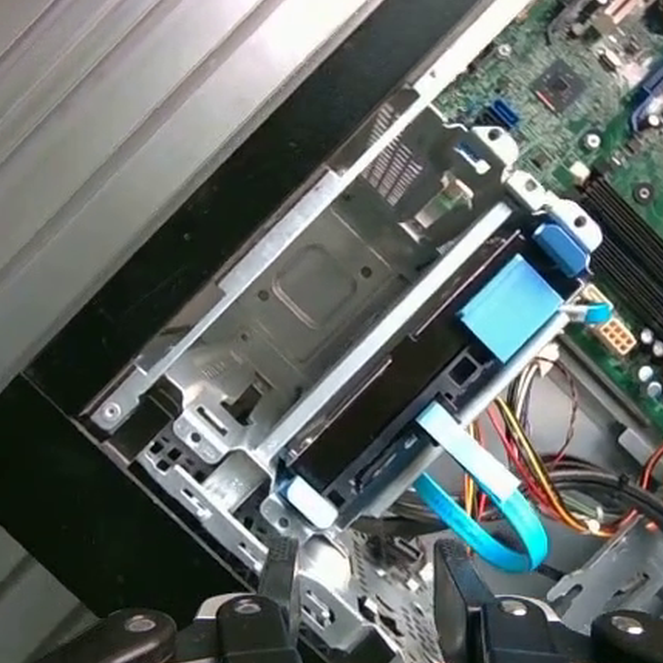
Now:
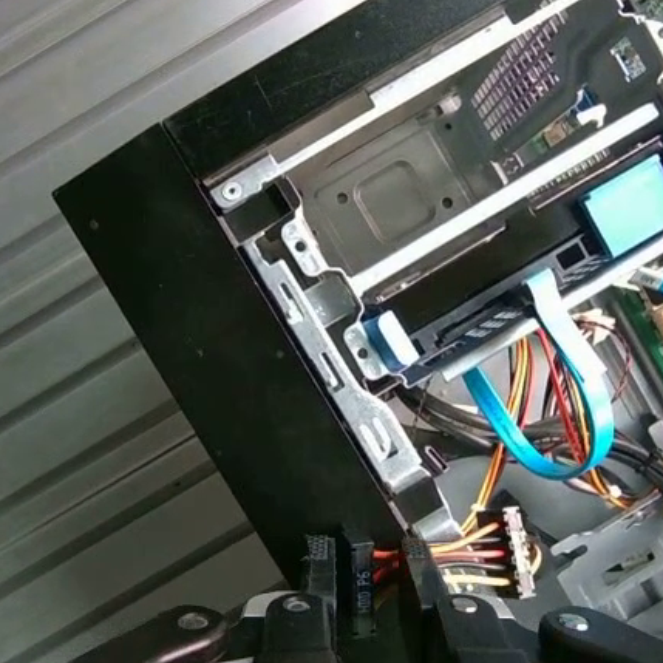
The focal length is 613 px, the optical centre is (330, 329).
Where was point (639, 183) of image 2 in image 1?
[507, 287]
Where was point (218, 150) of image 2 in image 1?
[84, 384]
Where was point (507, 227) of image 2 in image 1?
[394, 359]
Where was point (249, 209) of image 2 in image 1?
[132, 424]
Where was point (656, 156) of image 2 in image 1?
[518, 256]
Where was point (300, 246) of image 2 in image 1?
[196, 437]
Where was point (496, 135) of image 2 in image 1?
[393, 200]
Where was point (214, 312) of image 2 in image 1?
[123, 538]
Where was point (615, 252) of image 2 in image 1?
[504, 357]
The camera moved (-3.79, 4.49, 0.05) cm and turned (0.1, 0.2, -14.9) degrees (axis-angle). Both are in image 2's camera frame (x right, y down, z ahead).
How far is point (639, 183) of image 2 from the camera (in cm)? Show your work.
Match in image 1: (507, 287)
Lens distortion: small
Without the rotation = (507, 287) rotated by (-0.1, -0.2, 14.9) degrees = (509, 335)
Parallax in y = 335 − 183 = 152 px
Pixels from centre = 335 − 329 = 6 px
Depth = (focal length × move down − pixels from centre × move ahead) ÷ parallax = (613 × 4.49 − 6 × 0.05) ÷ 152 = (2752.37 − 0.3) ÷ 152 = 2752.07 ÷ 152 = 18.1 cm
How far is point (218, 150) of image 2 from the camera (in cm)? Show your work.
Match in image 1: (84, 384)
Lens distortion: small
Without the rotation = (84, 384) rotated by (-0.1, -0.2, 14.9) degrees = (75, 320)
Parallax in y = 320 − 150 = 170 px
Pixels from centre = 320 − 329 = -9 px
Depth = (focal length × move down − pixels from centre × move ahead) ÷ parallax = (613 × 4.49 − (-9) × 0.05) ÷ 170 = (2752.37 − (-0.45)) ÷ 170 = 2752.82 ÷ 170 = 16.2 cm
